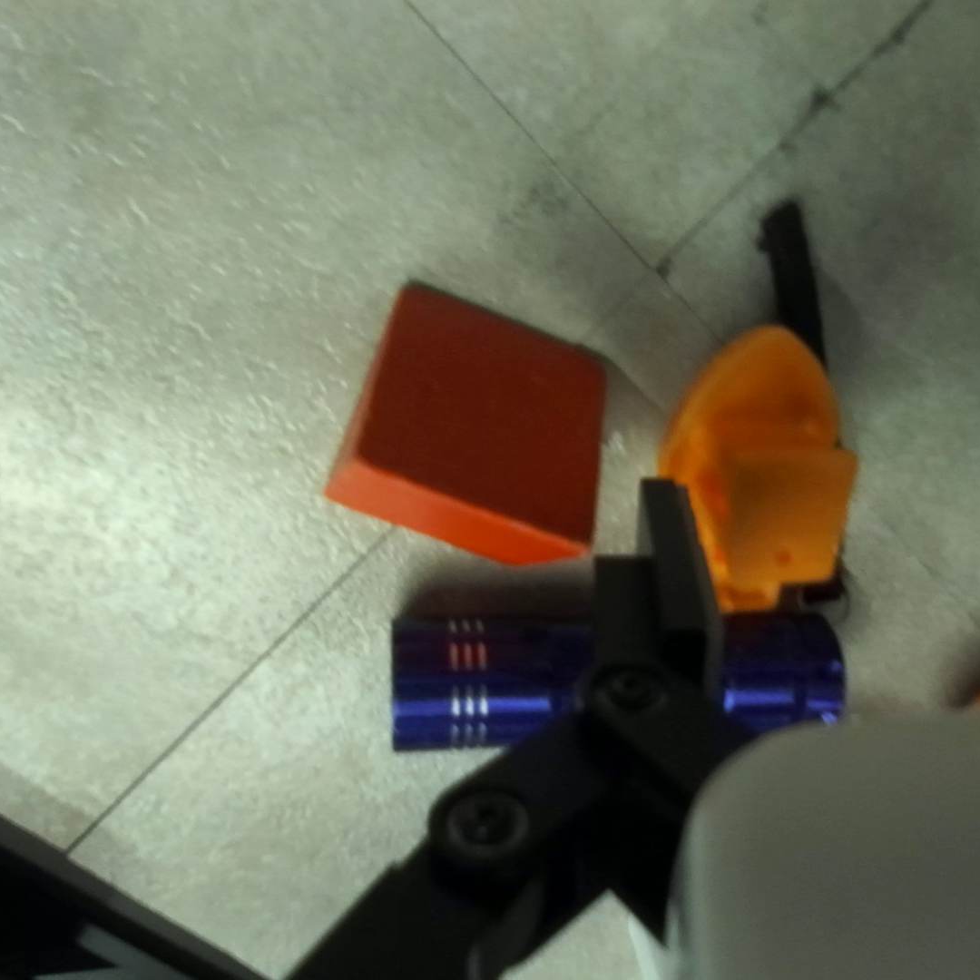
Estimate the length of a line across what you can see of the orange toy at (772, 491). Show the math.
Actual size ≈ 4.1 cm
Edge pixels: (712, 359), (815, 585)
Size in pixels = √((815 − 712)² + (585 − 359)²) = 248 px
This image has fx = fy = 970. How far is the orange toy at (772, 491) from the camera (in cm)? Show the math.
Distance from the camera = focal length × actual size / size in pixels = 970 × 4.1 / 248 = 16.0 cm
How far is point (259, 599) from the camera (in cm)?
18.8
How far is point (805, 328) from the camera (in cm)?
17.8
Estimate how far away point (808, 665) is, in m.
0.186
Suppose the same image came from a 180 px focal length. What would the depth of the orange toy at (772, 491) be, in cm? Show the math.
Distance from the camera = focal length × actual size / size in pixels = 180 × 4.1 / 248 = 3.0 cm
